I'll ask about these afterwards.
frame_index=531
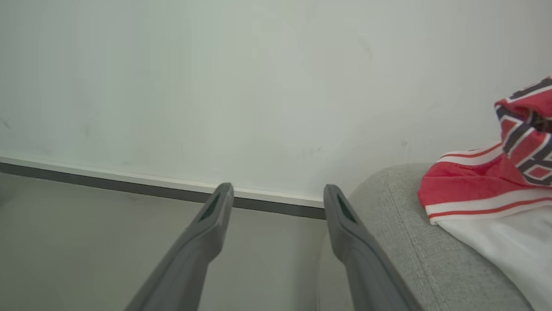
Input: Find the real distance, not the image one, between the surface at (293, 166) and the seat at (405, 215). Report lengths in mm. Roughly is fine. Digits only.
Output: 364
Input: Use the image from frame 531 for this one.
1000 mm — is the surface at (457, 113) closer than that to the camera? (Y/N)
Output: Y
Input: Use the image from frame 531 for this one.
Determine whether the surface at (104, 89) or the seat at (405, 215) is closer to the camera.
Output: seat at (405, 215)
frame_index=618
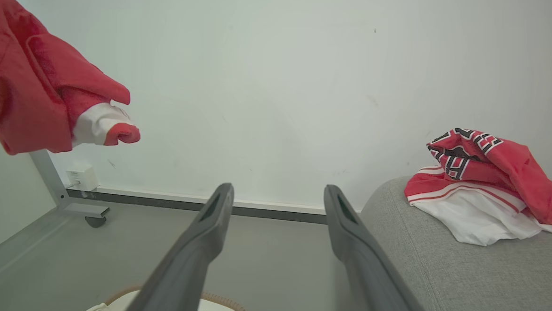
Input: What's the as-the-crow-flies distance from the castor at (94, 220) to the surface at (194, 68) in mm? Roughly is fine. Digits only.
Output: 645
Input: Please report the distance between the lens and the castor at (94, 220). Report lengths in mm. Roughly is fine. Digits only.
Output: 793
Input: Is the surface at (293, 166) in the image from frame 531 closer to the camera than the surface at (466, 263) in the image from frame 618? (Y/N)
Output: N
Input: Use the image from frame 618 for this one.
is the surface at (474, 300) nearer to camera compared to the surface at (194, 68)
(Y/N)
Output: Y
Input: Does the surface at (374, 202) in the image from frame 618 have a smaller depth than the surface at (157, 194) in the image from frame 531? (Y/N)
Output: Y
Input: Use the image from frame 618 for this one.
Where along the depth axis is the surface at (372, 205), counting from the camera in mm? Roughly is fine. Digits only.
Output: 446
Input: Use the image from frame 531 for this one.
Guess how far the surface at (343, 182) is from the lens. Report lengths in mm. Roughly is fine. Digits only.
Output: 564
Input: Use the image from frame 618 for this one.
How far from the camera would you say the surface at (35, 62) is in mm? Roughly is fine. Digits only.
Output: 208
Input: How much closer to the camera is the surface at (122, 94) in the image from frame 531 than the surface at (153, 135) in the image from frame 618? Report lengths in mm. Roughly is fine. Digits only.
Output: 261
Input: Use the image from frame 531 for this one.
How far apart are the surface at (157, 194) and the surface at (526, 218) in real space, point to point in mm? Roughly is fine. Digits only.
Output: 737
